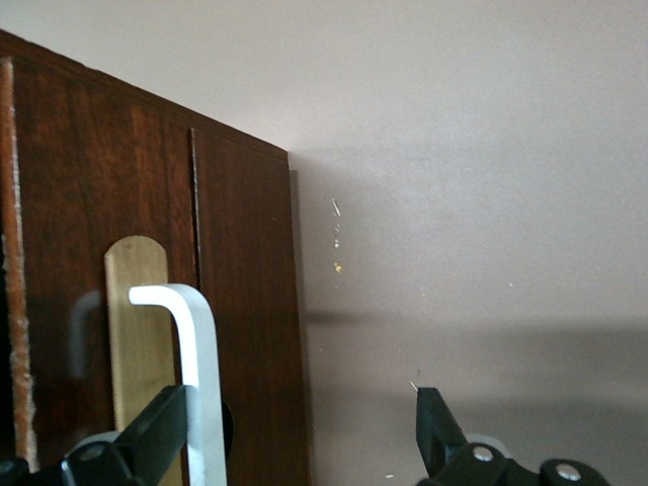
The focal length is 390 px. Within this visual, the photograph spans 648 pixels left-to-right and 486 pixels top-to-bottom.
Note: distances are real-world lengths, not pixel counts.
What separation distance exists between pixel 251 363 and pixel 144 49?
1.052 ft

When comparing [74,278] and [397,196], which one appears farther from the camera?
[397,196]

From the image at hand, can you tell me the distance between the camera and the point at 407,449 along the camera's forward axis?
0.272 meters

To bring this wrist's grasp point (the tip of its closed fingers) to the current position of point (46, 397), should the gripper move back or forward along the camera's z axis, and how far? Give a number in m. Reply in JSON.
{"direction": "back", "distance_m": 0.040}

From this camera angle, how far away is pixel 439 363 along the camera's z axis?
0.262 metres

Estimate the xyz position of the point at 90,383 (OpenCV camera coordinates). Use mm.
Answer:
(-84, 48, 138)

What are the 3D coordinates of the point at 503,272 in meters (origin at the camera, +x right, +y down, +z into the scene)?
(0.111, 0.016, 0.246)

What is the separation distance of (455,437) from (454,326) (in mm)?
152

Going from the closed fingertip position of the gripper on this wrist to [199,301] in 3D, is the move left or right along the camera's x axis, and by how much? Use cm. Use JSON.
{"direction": "left", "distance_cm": 3.9}

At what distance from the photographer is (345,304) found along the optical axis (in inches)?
11.43

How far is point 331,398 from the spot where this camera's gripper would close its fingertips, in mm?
142

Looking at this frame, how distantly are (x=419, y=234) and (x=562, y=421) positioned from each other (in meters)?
0.142

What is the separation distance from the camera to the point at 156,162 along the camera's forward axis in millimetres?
178

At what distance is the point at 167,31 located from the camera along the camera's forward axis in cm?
36.0

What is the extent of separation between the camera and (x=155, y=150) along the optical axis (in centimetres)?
17.8

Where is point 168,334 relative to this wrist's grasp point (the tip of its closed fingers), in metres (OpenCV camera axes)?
(-0.059, -0.024, 0.007)

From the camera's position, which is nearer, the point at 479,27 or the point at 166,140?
the point at 166,140

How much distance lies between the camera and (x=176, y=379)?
173 mm

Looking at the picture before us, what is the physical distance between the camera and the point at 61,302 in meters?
0.130

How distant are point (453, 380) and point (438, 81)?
0.199 meters

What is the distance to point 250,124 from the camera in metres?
0.323

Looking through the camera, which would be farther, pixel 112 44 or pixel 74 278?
pixel 112 44

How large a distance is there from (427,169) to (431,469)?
19.1 cm

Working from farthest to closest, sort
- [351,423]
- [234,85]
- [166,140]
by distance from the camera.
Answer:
[234,85]
[351,423]
[166,140]

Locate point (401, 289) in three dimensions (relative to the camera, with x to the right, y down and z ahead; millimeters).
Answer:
(52, 29, 273)

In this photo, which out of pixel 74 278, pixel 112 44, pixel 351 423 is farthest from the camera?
pixel 112 44

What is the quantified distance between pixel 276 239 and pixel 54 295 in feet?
0.521
